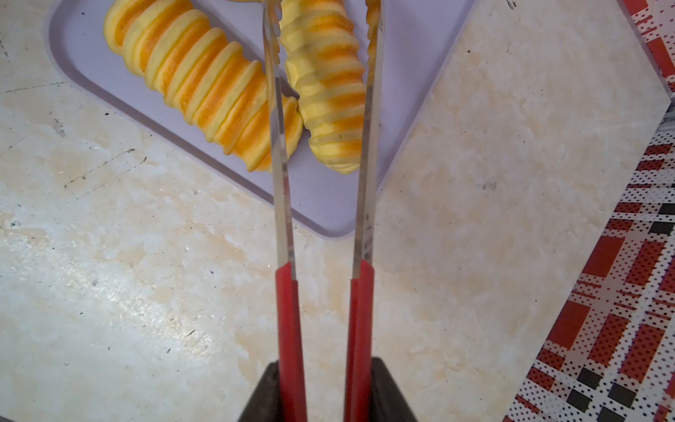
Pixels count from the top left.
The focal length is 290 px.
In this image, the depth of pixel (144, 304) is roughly 0.228 meters.
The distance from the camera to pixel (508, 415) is 0.438 meters.
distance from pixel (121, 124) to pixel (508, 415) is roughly 0.580 meters
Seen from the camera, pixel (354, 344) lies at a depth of 0.080 meters.
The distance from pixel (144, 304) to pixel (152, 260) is 0.034 meters.
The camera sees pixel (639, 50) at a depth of 0.432 meters.
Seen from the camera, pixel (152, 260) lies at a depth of 0.228 meters.
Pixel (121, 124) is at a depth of 0.217 meters.
